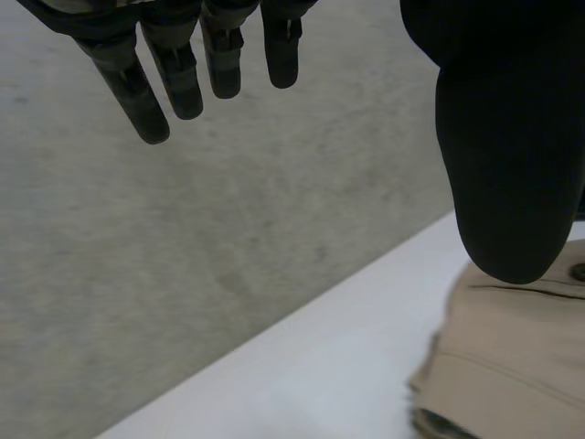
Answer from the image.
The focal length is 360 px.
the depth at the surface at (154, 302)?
around 57 centimeters
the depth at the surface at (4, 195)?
around 50 centimeters
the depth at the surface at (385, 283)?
around 59 centimeters
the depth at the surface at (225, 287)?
around 62 centimeters
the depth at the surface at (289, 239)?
around 68 centimeters
